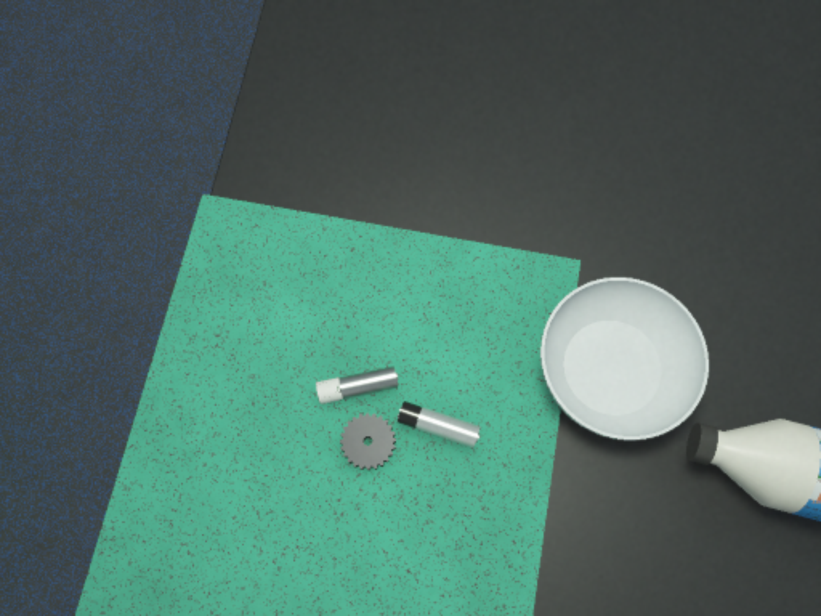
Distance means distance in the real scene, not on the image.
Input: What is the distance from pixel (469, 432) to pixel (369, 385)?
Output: Approximately 8.8 centimetres.
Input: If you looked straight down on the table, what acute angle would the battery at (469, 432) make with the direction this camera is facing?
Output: Approximately 70°.
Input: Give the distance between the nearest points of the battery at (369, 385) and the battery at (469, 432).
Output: Approximately 1.2 centimetres.
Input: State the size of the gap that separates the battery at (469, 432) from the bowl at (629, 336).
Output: Approximately 6.2 centimetres.
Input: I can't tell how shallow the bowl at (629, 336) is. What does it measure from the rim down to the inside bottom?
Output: Approximately 3.9 centimetres.
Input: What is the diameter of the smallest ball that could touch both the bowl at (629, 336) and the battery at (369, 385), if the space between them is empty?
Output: Approximately 11.6 centimetres.
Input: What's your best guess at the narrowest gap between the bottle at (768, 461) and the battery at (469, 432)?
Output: Approximately 16.1 centimetres.
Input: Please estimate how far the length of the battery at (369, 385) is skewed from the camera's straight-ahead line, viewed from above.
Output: Approximately 79°.
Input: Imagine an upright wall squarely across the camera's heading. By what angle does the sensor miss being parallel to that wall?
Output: Approximately 73°.
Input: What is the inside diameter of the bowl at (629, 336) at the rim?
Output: Approximately 12.5 centimetres.
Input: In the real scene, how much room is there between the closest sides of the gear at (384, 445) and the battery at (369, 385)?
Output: Approximately 1.5 centimetres.
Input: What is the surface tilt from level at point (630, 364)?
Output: Approximately 0°.
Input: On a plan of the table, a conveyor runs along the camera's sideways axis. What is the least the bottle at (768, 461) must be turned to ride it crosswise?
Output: Approximately 73°.
